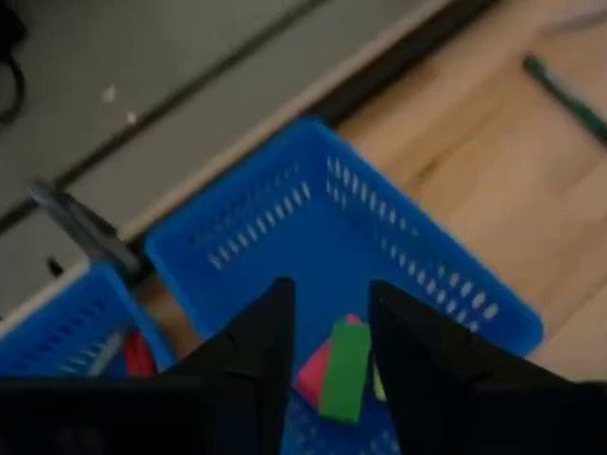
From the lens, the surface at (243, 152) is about twenty-seven centimetres away.
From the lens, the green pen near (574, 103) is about twenty-six centimetres away.
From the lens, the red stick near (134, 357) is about twenty-three centimetres away.
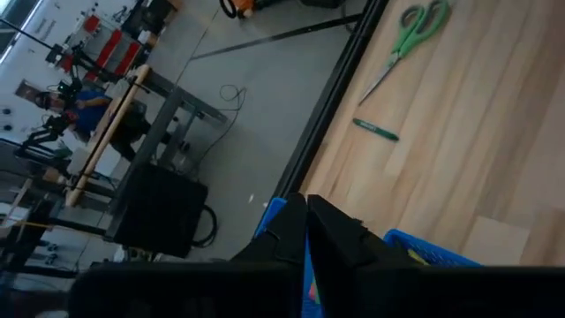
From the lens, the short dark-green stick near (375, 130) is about forty-one centimetres away.
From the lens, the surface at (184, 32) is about five hundred sixteen centimetres away.
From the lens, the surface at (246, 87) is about two hundred seventy-nine centimetres away.
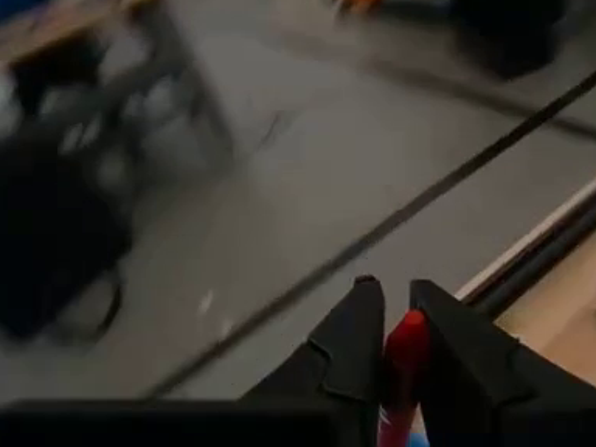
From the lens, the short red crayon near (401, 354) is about nine centimetres away.
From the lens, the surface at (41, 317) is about one hundred ninety-seven centimetres away.
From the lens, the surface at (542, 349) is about thirty-two centimetres away.
